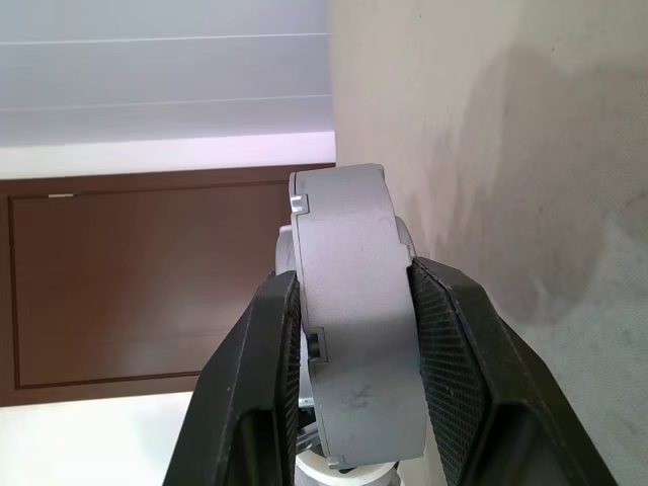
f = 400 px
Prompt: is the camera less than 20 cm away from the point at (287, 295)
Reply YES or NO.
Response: YES

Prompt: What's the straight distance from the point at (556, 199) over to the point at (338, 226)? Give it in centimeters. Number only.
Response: 6.3

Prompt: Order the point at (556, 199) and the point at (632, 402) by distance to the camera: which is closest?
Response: point at (632, 402)

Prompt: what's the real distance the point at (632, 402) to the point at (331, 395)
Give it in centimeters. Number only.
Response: 6.9

